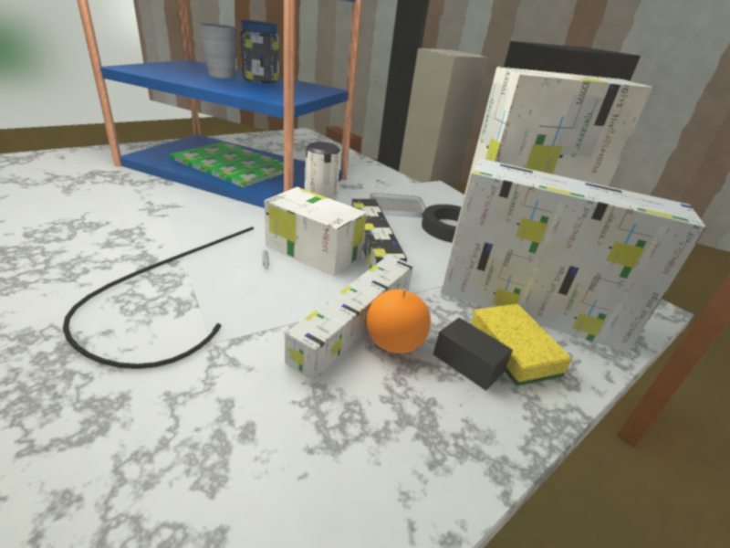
camera to the sponge near 525,343 distance pls
1. 9.0 inches
2. 18.1 inches
Answer: 2
Let me know the depth of the box near 314,229.
1. 60.9 inches
2. 36.7 inches
3. 13.3 inches
4. 22.1 inches
Answer: 4
Distance, the jar near 259,51 to the box near 314,229?
1. 15.6 inches
2. 27.6 inches
3. 8.9 inches
Answer: 1
how far is the sponge near 525,343 from point 212,308 in real life
1. 9.6 inches
2. 14.4 inches
Answer: 2
Tell me the distance from the camera to the jar near 259,51.
1. 29.0 inches
2. 17.3 inches
Answer: 1
What depth would a depth sensor at the camera report for point 525,344?
1. 5.3 inches
2. 9.7 inches
3. 18.0 inches
Answer: 3
